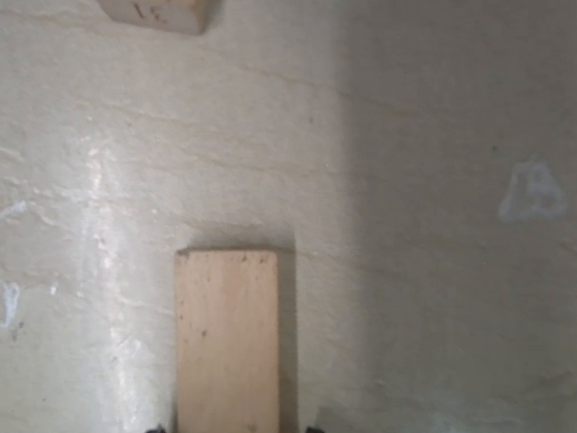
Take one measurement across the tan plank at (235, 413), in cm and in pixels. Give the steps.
True size ≈ 2.4 cm
Edges: (176, 414), (279, 413)
Apparent size = √((279 − 176)² + (414 − 413)²) = 103 px
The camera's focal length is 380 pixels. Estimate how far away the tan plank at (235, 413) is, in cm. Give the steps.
Distance from the camera = focal length × true size ÷ apparent size = 380 × 2.4 ÷ 103 = 8.9 cm
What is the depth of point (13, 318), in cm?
10.5
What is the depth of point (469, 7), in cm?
9.7
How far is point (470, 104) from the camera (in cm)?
9.8
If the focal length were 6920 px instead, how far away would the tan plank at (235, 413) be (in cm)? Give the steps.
Distance from the camera = focal length × true size ÷ apparent size = 6920 × 2.4 ÷ 103 = 161.2 cm
